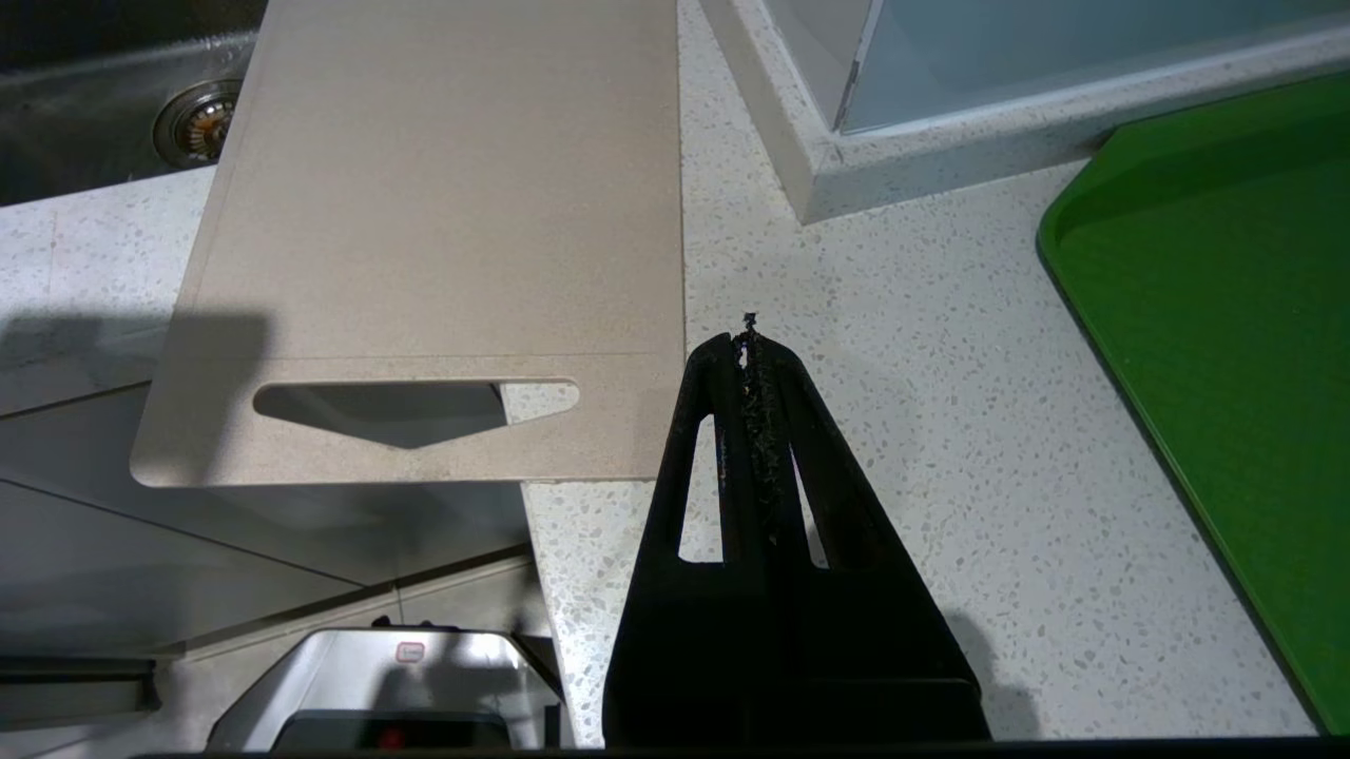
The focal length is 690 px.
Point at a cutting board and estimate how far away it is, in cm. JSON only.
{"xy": [443, 212], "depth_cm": 35.9}
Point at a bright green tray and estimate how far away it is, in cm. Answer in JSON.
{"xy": [1234, 317], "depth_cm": 34.3}
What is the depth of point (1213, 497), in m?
0.305
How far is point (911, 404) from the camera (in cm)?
32.2
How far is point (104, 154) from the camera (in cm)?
63.5
